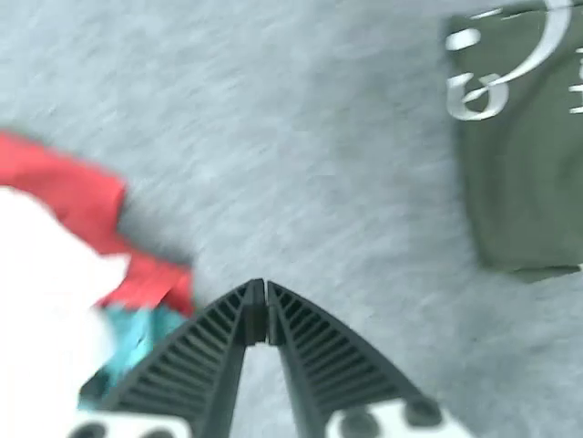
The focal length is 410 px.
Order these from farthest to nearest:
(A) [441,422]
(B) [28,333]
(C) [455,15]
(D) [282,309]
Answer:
(C) [455,15], (B) [28,333], (D) [282,309], (A) [441,422]

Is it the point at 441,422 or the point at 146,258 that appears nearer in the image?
the point at 441,422

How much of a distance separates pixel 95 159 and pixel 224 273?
120 millimetres

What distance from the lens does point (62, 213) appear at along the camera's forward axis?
0.280m

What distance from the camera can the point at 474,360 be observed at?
0.861 feet

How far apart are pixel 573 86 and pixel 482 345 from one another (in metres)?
0.168

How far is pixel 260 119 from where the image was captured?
0.894 ft

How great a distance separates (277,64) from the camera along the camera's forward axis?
270mm

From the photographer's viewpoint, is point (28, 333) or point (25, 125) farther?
point (25, 125)

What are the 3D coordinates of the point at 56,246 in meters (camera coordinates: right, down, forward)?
(-0.130, 0.015, 0.230)

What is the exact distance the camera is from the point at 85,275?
0.228 meters

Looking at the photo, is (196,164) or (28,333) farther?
(196,164)

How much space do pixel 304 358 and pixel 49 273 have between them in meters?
0.190

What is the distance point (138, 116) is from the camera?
0.281 metres

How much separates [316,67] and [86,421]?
242 mm

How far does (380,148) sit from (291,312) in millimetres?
175

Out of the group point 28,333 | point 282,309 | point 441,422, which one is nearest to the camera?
point 441,422

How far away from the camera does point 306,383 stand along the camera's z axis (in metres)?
0.087

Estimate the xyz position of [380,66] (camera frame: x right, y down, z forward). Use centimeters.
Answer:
(5.8, -9.8, 26.4)

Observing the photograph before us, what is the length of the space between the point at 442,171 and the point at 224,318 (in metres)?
0.198

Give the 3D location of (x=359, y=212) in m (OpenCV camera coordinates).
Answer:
(0.045, -0.005, 0.267)

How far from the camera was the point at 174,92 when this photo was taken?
278 mm

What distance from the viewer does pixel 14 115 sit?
0.292 m
